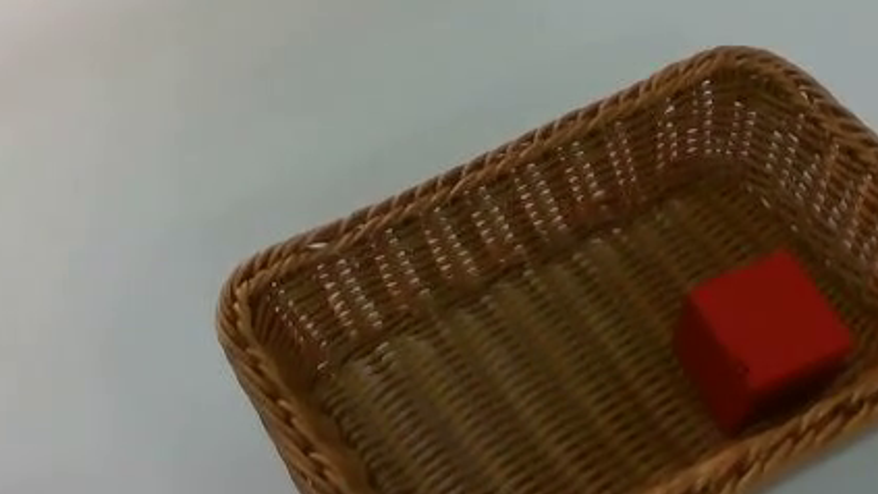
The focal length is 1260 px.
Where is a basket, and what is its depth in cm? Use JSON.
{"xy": [453, 360], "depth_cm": 55.2}
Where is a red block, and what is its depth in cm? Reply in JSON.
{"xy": [758, 341], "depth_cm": 49.6}
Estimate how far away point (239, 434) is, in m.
0.54
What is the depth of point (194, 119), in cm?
64.8
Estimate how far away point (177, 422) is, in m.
0.55
